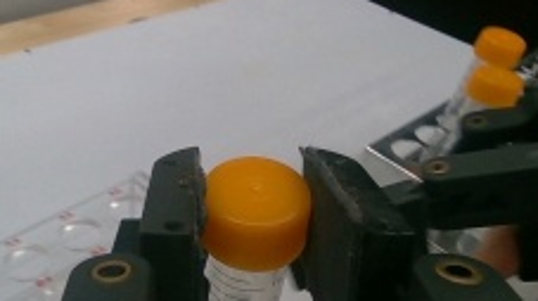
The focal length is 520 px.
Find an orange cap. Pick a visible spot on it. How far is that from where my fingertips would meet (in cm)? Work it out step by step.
Where the fingertips would meet: pixel (244, 194), depth: about 11.2 cm
Orange cap: pixel (257, 212), depth: about 9.3 cm
Forward = object depth - fingertip depth = 9.3 - 11.2 = -1.9 cm
Right of the fingertips: about 0.1 cm
Down from the fingertips: about 0.3 cm
Distance = sqrt(forward^2 + right^2 + down^2) = sqrt((-1.9)^2 + 0.1^2 + 0.3^2) = 1.9 cm
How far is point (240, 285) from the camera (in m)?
0.102
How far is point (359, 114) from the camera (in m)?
0.425
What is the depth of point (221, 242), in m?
0.096
